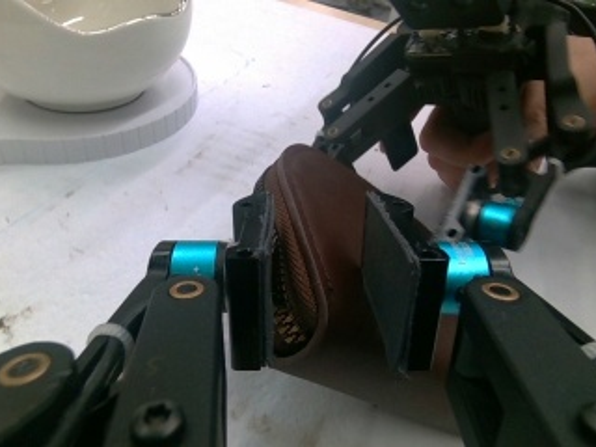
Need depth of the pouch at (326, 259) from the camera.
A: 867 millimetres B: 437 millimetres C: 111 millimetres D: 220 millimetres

C

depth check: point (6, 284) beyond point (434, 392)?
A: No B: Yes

B

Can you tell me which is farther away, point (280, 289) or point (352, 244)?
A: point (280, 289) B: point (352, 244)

B

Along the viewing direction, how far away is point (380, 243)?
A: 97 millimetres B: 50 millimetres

A

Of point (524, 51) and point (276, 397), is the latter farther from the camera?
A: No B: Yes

A

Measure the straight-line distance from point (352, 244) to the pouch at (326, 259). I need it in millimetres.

19 millimetres

